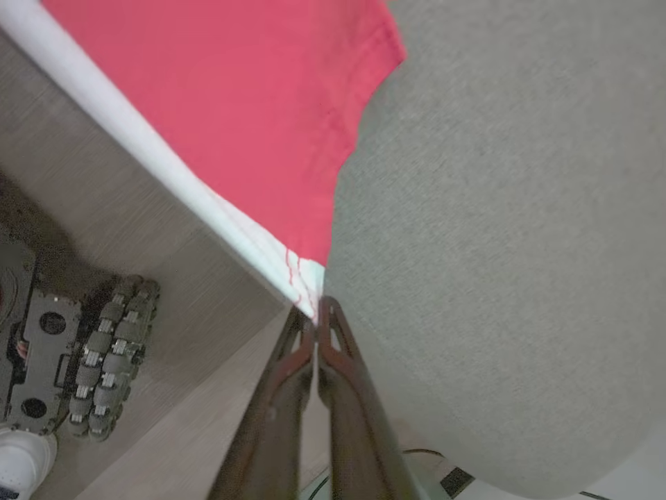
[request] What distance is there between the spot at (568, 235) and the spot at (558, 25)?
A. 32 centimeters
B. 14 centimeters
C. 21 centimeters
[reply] B. 14 centimeters
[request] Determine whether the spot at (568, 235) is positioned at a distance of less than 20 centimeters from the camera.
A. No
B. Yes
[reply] A. No
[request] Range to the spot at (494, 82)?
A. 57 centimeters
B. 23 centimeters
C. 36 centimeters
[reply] B. 23 centimeters
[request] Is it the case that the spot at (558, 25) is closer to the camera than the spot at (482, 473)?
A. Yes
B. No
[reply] A. Yes
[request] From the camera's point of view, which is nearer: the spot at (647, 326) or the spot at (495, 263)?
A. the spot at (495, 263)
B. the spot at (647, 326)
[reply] A. the spot at (495, 263)
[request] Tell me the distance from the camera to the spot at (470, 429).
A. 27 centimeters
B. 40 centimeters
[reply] A. 27 centimeters
